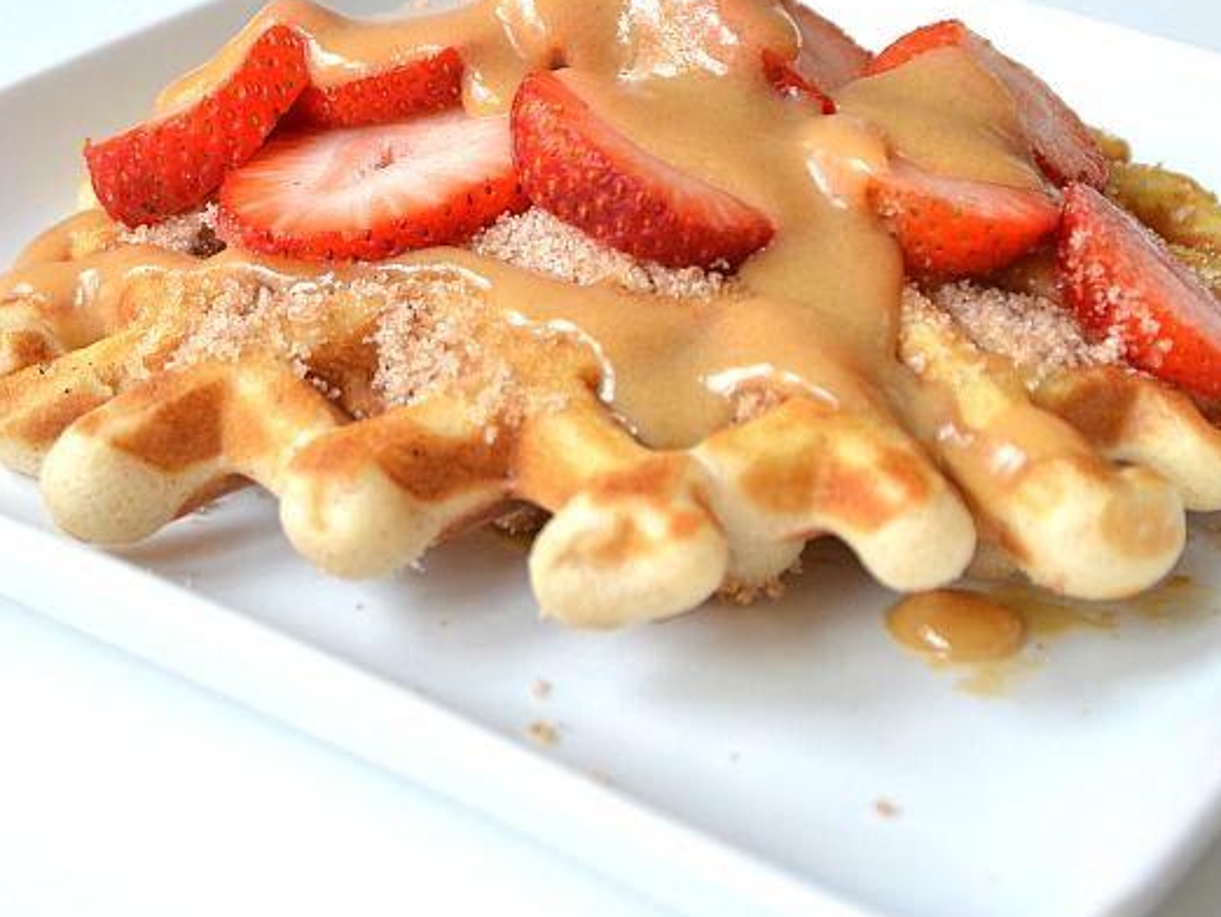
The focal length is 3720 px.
[INFO] the golden brown waffle at pixel (x=646, y=293) camera depth: 0.453 meters
[INFO] spatial distance the strawberry slice at pixel (x=370, y=188) to the golden brown waffle at pixel (x=646, y=293): 0.041 meters
[INFO] camera range to the strawberry slice at pixel (x=370, y=188): 0.471 meters
[INFO] depth at the surface at (x=976, y=396): 0.441 meters
[INFO] the surface at (x=1091, y=373) depth estimate: 0.451 meters
[INFO] the surface at (x=354, y=391) range from camera: 0.456 meters
[INFO] camera depth of the surface at (x=1189, y=716): 0.417 meters
